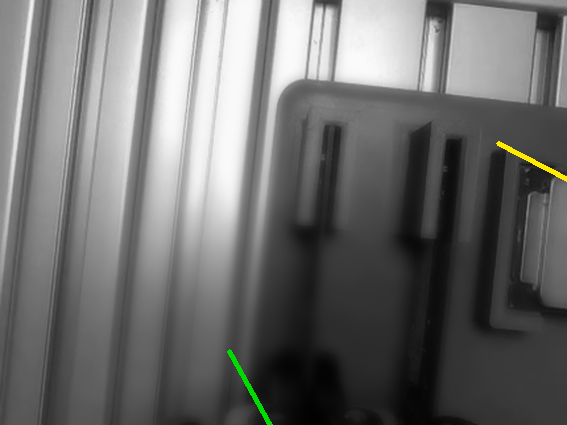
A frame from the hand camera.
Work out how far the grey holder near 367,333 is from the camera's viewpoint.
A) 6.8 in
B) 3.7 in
A
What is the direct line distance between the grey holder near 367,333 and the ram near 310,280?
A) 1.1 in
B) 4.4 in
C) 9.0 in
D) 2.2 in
A
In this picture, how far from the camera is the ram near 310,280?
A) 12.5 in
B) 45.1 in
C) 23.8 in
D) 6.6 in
D
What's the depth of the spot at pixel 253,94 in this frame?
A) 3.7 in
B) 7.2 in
B
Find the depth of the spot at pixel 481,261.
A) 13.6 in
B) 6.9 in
B
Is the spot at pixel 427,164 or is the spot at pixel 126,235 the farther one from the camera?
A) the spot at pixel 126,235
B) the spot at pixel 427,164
A
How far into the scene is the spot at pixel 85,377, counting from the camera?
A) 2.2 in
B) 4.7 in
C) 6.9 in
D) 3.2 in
C
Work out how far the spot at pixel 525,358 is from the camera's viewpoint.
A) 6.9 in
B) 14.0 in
A
